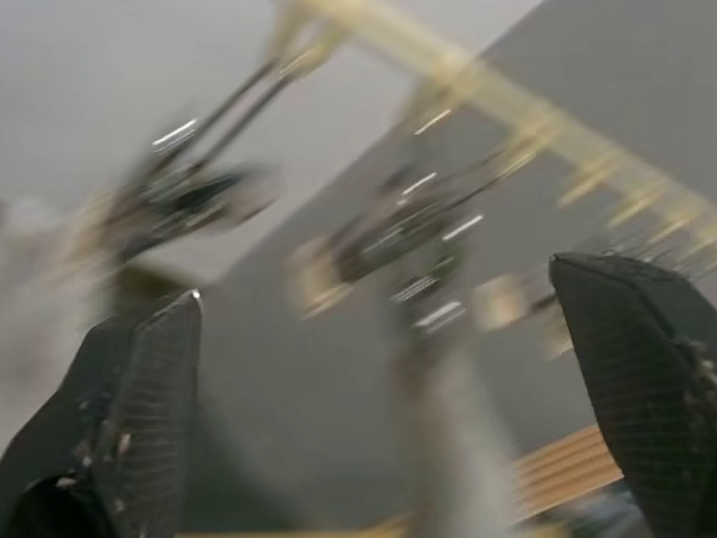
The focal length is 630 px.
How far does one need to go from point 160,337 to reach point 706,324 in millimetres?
69

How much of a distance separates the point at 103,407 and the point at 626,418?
0.220 feet

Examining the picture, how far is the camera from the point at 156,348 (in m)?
0.085

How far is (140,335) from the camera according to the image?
0.081 m

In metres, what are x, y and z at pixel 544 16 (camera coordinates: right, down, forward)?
(0.260, -0.352, 0.886)

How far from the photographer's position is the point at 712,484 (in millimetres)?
70

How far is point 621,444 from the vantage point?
9.0cm

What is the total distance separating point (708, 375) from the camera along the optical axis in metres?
0.069

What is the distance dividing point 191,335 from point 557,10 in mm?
910

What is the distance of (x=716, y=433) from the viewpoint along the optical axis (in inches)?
2.67

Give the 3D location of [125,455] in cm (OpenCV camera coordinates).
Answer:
(-2.6, 2.1, 6.9)

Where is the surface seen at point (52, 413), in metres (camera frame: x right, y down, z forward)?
(-0.034, 0.016, 0.068)

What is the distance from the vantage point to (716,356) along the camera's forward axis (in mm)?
71

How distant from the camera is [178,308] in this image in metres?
0.098

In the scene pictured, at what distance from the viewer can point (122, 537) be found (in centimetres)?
6.6
